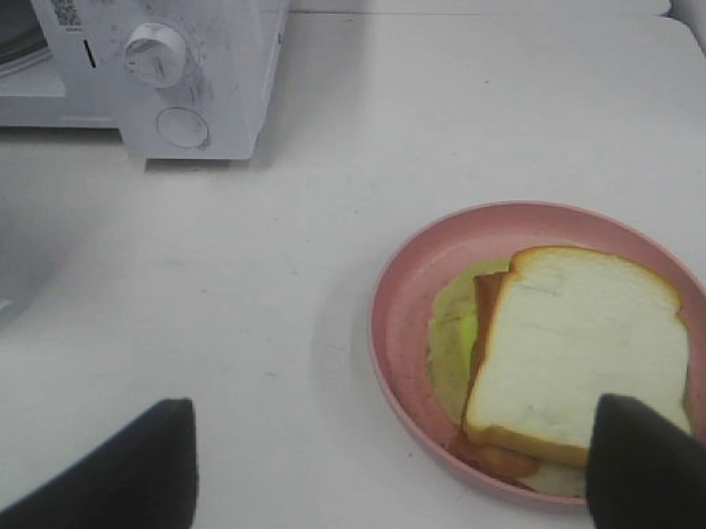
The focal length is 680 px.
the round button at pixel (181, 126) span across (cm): 3
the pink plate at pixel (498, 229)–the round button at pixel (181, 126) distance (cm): 24
